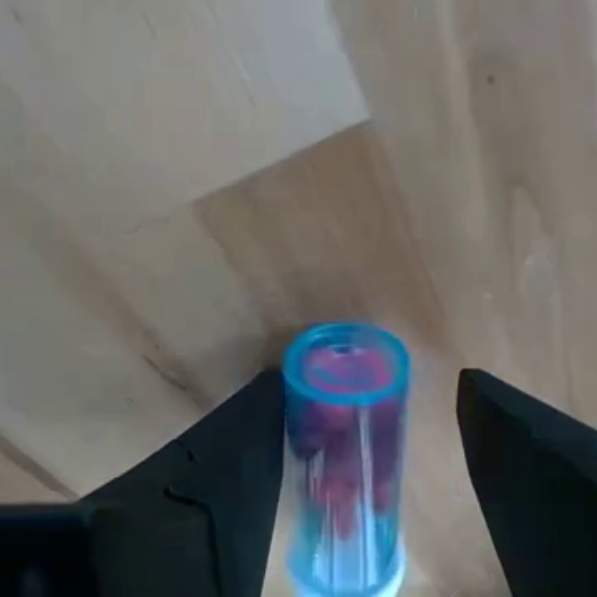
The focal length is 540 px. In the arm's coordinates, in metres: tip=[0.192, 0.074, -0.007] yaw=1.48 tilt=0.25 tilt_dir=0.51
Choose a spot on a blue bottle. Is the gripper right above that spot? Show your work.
Blue bottle: pixel (344, 448)
Going straight down, the gripper lands at: (381, 389)
Offset right in the image ≈ -0.010 m
Offset up in the image ≈ -0.004 m
Image right, in the arm's axes = (cos(yaw), sin(yaw)) = (cos(1.48), sin(1.48)) = (0.091, 0.996)
Image up, in the arm's axes = (-sin(yaw), cos(yaw)) = (-0.996, 0.091)
Move = offset right × image right + offset up × image up = -0.010 × (0.091, 0.996) + (-0.004) × (-0.996, 0.091) = (0.003, -0.010) m
New position = tip + move = (0.192, 0.074) + (0.003, -0.010) = (0.195, 0.064) m
Distance to move = √(0.003² + (-0.010)²) = 0.010 m
Lined up (within 0.02 m)? 0.010 < 0.02, so yes
